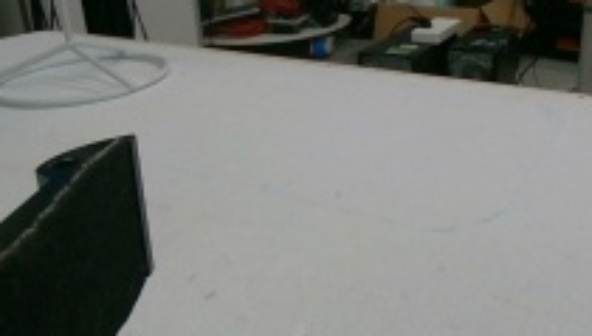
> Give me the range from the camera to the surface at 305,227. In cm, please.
26.6
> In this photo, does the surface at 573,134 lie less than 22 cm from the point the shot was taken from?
no
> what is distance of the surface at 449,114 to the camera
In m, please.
0.377
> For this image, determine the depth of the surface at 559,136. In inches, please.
13.1
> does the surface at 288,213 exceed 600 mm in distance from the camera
no
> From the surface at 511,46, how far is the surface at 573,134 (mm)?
1653
